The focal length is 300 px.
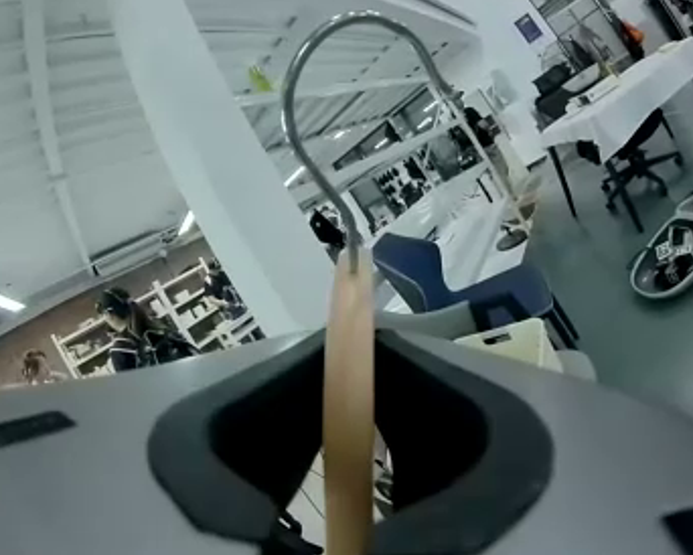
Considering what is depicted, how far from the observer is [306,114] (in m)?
1.50

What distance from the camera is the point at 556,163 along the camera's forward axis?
1822mm

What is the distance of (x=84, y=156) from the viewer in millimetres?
2125

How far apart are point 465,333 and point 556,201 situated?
2.55 metres

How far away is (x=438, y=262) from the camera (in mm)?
1294

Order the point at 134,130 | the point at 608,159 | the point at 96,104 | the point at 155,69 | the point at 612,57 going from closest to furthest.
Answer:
the point at 155,69
the point at 608,159
the point at 96,104
the point at 134,130
the point at 612,57

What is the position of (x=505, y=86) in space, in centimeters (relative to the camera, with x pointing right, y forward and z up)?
(267.6, 397.6, 302.3)

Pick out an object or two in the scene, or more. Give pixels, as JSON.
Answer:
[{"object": "metal hook", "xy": [361, 17]}]

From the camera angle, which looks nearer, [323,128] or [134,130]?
[323,128]

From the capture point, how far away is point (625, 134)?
1.15 m

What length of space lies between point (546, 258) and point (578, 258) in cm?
29.2

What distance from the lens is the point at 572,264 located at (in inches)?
64.37

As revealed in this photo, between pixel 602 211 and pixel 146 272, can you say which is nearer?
pixel 602 211

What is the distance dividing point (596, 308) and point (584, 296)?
0.14 m

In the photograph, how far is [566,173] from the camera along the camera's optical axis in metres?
2.92

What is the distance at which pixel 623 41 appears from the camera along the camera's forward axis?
264.6 centimetres

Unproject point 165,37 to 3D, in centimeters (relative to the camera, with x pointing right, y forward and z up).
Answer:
(-62.2, 71.4, 73.4)

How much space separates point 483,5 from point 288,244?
548.0 centimetres
